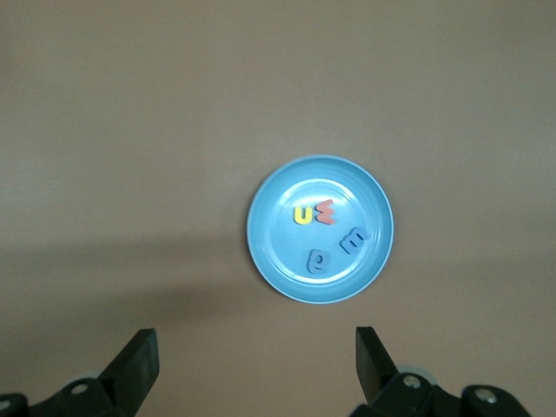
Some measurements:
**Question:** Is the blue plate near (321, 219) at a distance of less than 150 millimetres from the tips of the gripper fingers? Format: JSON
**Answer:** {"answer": false}

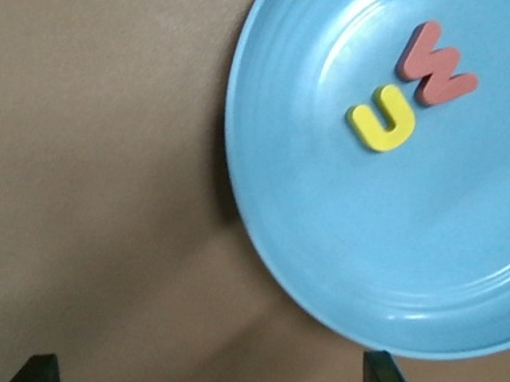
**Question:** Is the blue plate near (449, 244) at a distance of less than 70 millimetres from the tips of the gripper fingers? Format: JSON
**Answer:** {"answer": false}

